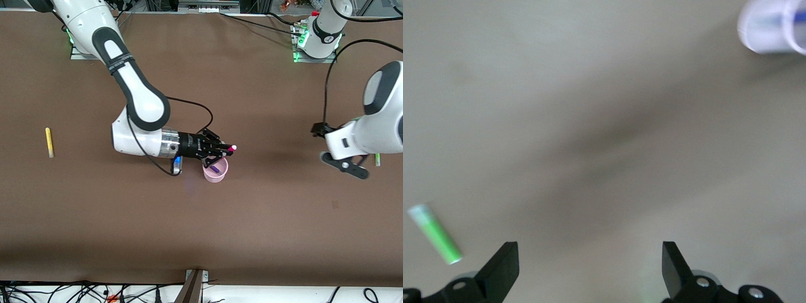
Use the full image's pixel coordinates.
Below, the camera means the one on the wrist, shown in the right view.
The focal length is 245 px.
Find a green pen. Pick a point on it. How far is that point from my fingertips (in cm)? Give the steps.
Where the fingertips would meet: at (591, 247), depth ≈ 16.4 cm
Green pen: at (436, 234), depth ≈ 45.4 cm
Ahead = object depth - fingertip depth = 45.4 - 16.4 = 29.0 cm
Right of the fingertips ≈ -30.8 cm
Down from the fingertips ≈ 8.8 cm
Total distance = √(ahead² + right² + down²) = √(29.0² + (-30.8)² + 8.8²) = 43.2 cm
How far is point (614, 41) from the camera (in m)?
0.369
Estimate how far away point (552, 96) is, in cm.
38.9
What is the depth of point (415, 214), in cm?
43.6
